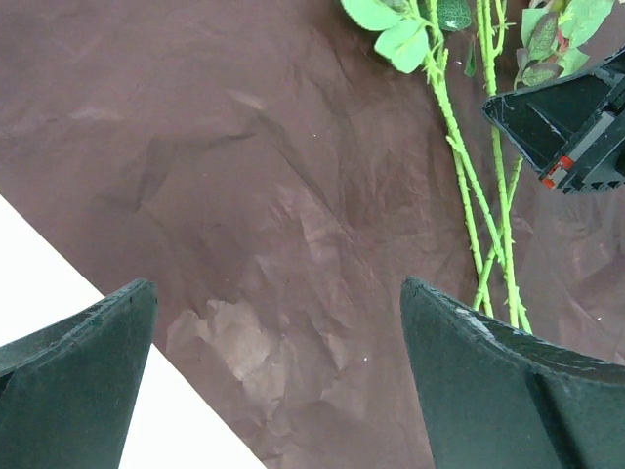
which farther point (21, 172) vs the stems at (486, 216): the stems at (486, 216)
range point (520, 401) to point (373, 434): 21.4 centimeters
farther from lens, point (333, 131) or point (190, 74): point (333, 131)
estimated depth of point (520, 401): 7.7 centimeters
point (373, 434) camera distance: 26.8 centimeters
